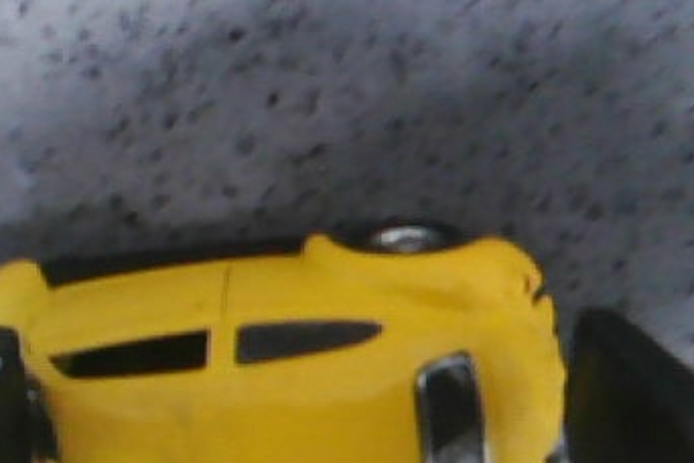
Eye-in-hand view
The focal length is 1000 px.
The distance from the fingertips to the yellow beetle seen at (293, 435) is 10 mm.
